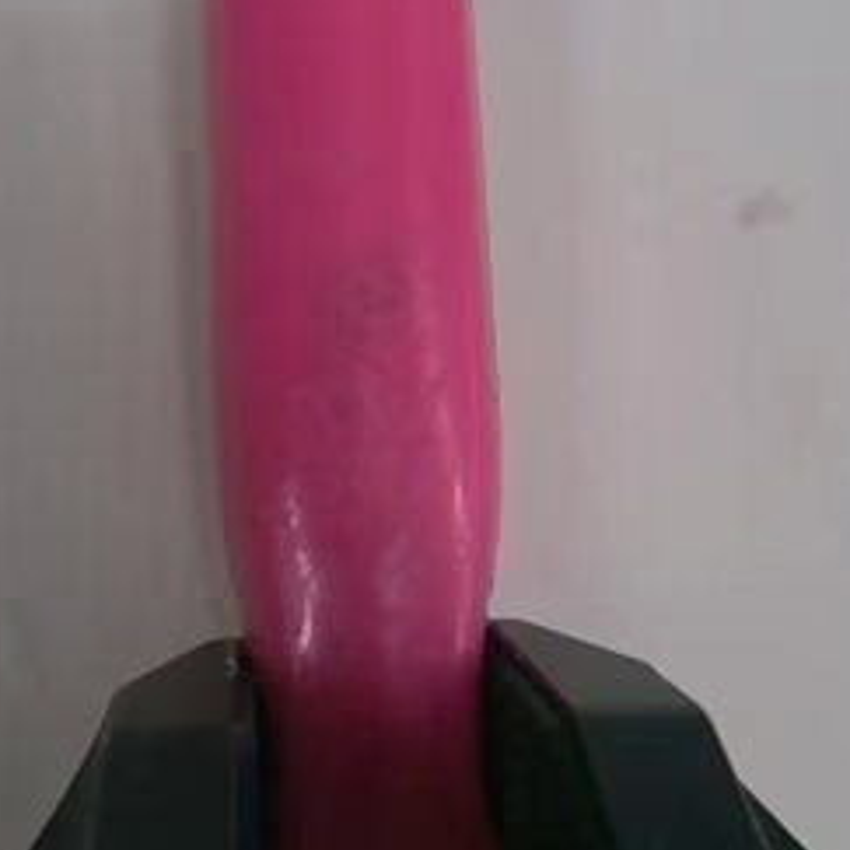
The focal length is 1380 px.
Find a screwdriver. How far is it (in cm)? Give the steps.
Location: (341, 229)
Edges: (234, 578), (493, 562)
Apparent span = sqrt((493 - 234)**2 + (578 - 562)**2) = 259 px
Physical span ~ 1.7 cm
Distance from the camera = focal length * physical span / apparent span = 1380 * 1.7 / 259 = 9.1 cm
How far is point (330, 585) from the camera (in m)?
0.090
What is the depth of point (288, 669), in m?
0.090
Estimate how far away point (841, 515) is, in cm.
11.7
